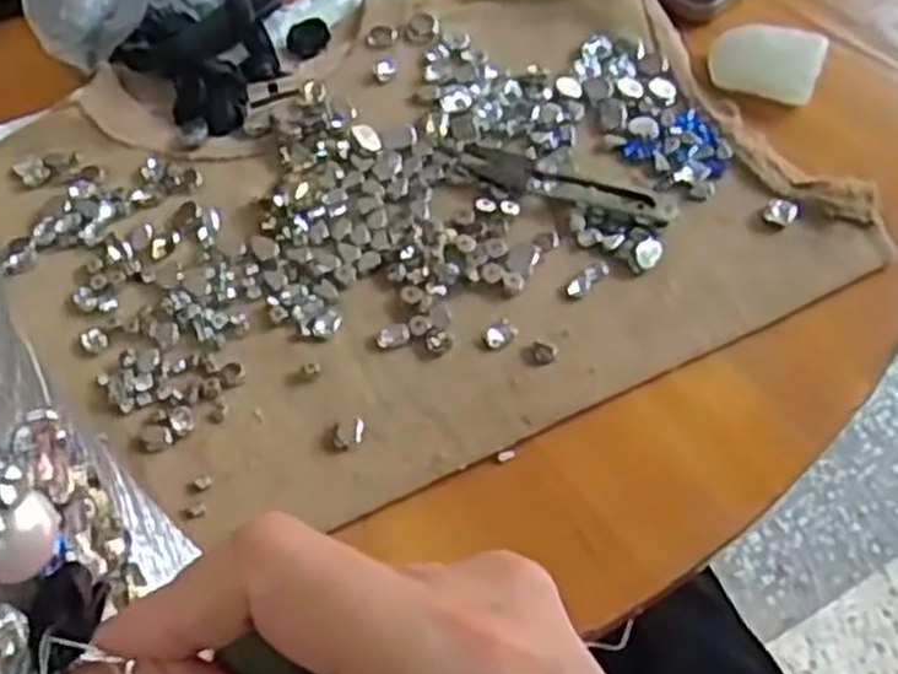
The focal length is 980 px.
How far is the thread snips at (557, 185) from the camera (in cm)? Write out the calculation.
Edges: (440, 150), (673, 217)
Actual size: about 11.7 cm
Size in pixels = sqrt((673 - 440)^2 + (217 - 150)^2) = 242 px
Distance from the camera = focal length * actual size / size in pixels = 980 * 11.7 / 242 = 47.4 cm
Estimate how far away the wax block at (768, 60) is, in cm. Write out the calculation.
Edges: (709, 47), (820, 73)
Actual size: about 5.8 cm
Size in pixels = sqrt((820 - 709)^2 + (73 - 47)^2) = 114 px
Distance from the camera = focal length * actual size / size in pixels = 980 * 5.8 / 114 = 49.9 cm
